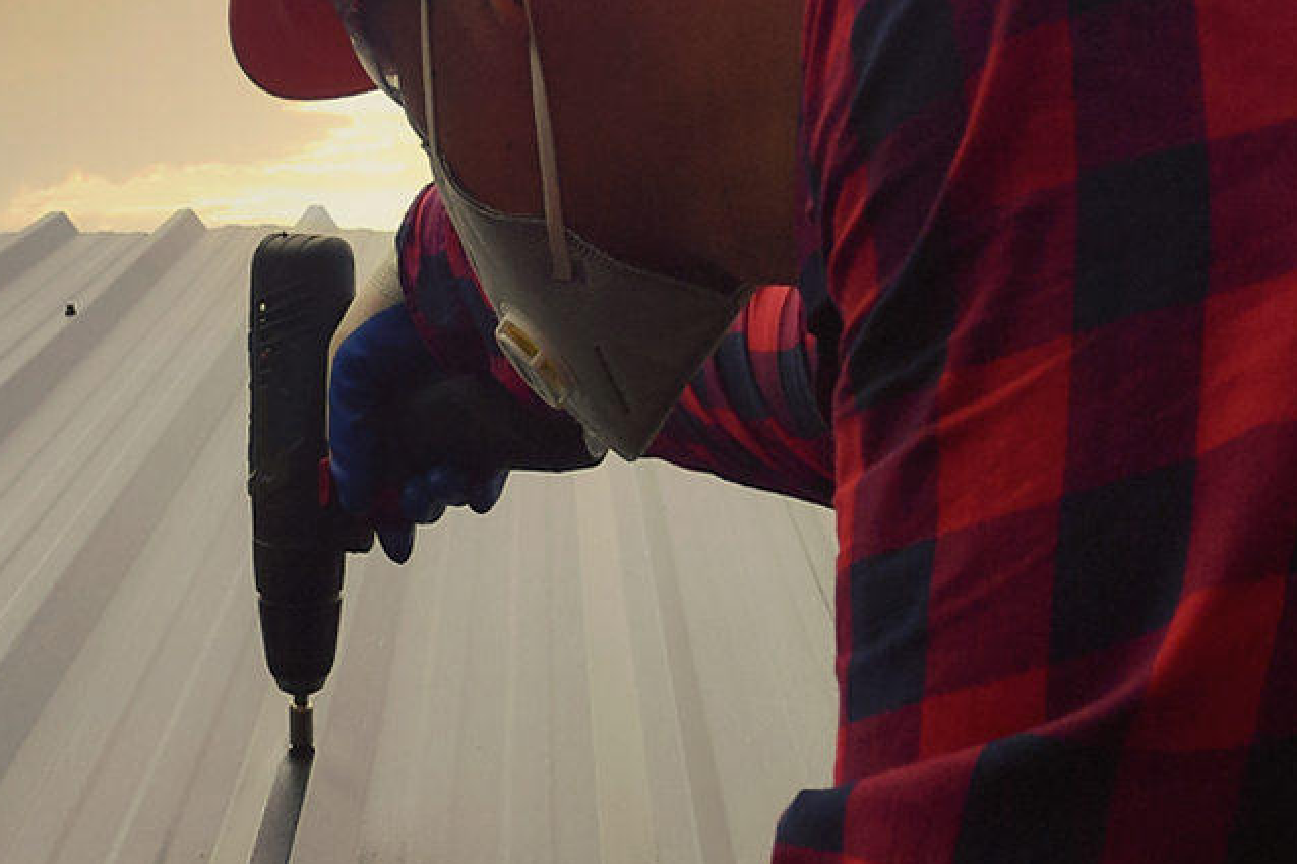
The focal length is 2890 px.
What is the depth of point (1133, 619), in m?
0.623
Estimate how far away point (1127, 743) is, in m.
0.616
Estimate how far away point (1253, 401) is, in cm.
61.6
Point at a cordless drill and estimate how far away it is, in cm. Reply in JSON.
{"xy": [299, 462], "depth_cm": 127.3}
